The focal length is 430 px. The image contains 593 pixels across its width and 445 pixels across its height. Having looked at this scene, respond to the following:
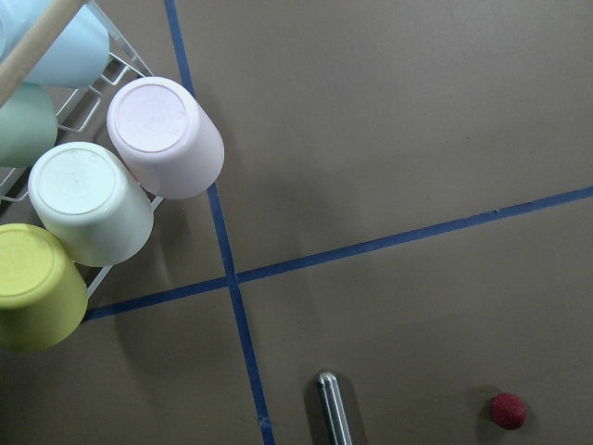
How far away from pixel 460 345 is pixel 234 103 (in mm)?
319

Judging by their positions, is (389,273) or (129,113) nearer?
(129,113)

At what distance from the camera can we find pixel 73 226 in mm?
265

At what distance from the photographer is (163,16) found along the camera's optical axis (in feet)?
1.42

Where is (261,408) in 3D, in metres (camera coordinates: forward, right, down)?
(0.401, -0.033, 0.170)

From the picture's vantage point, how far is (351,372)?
404 millimetres

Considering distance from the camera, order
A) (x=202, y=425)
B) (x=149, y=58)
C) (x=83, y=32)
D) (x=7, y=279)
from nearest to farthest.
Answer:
(x=7, y=279) → (x=83, y=32) → (x=202, y=425) → (x=149, y=58)

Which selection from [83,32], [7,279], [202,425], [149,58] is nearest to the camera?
[7,279]

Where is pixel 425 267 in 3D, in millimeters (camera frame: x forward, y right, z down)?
(414, 124, 41)

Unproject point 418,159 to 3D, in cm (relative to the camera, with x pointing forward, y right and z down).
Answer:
(42.3, 11.9, -6.4)

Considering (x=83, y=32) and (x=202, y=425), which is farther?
(x=202, y=425)

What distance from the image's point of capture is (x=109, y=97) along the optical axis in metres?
0.42

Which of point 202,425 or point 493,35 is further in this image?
point 493,35

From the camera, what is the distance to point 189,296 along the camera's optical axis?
1.342 ft

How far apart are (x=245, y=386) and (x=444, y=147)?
0.30 metres

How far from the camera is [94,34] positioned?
1.066 feet

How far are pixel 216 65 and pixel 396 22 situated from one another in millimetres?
186

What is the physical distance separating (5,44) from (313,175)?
259 millimetres

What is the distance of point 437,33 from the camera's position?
1.427 feet

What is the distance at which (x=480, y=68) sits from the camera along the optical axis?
1.418ft

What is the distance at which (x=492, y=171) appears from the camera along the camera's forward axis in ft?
1.39

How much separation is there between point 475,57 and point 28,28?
0.39 m

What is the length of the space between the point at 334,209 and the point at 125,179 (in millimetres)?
205
